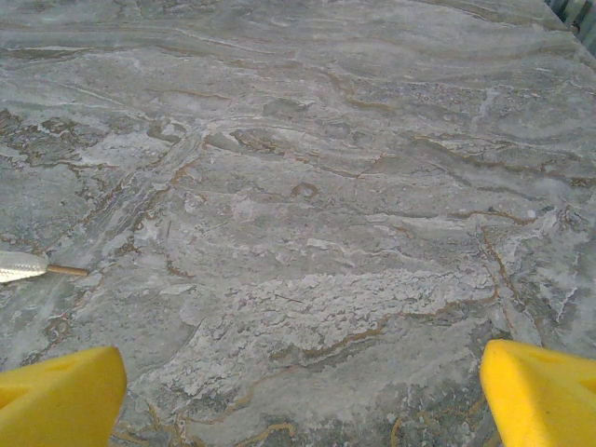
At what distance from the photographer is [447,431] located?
0.135 metres

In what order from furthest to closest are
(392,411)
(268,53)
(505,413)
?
(268,53)
(392,411)
(505,413)

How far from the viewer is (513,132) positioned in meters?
0.238

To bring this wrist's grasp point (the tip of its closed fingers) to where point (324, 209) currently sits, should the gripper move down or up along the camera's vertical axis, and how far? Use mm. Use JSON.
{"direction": "up", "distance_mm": 44}

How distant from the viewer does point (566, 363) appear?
0.248 ft

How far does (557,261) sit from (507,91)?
147 mm

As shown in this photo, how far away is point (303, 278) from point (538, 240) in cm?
12.4

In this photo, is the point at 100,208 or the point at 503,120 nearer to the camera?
the point at 100,208

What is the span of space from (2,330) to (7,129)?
151 mm

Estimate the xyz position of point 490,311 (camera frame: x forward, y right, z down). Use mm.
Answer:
(164, 87, 40)

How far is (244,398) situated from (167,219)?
0.333ft

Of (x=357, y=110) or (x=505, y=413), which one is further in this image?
(x=357, y=110)

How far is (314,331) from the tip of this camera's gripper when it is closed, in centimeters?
6.6

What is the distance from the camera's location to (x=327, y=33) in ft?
1.042

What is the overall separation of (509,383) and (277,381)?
90 mm

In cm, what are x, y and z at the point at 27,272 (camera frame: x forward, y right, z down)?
(17.5, -13.2, 2.4)

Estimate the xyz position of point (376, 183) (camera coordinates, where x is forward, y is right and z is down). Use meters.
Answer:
(0.211, 0.045, -0.023)

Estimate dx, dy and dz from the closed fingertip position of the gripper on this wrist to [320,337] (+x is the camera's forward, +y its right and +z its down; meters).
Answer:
(0.063, 0.008, 0.014)

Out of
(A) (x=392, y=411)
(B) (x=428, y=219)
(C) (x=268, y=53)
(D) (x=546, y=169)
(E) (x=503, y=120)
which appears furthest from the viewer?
(C) (x=268, y=53)

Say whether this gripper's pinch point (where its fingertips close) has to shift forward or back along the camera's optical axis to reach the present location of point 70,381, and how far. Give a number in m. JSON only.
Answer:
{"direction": "back", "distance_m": 0.019}

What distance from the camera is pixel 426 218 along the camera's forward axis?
0.196m

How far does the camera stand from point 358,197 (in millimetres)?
204

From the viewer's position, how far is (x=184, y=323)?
16.1 centimetres

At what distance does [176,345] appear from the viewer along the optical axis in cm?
15.5

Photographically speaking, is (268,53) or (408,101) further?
(268,53)

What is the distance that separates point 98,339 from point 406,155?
7.55 inches

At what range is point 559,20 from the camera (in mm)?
332
